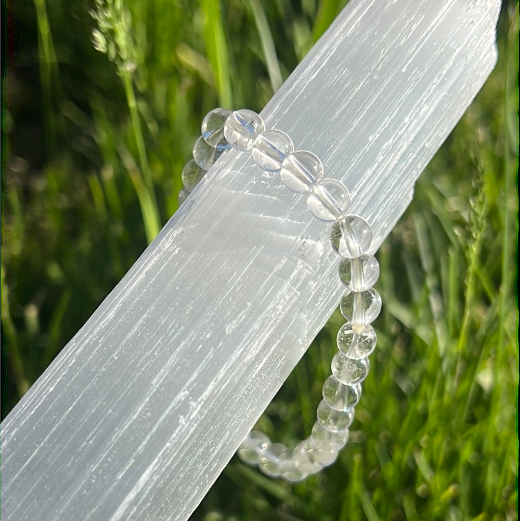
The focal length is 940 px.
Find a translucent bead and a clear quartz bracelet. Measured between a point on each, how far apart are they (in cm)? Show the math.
Translucent bead: at (328, 200), depth ≈ 17.1 cm
Clear quartz bracelet: at (351, 275), depth ≈ 17.6 cm
Offset in the image plane ≈ 1.4 cm
Depth offset = 17.6 - 17.1 = 0.5 cm
Distance = sqrt(offset in the image plane^2 + depth offset^2) = sqrt(1.4^2 + 0.5^2) = 1.5 cm
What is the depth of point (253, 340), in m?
0.166
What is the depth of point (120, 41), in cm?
20.8
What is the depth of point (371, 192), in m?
0.179
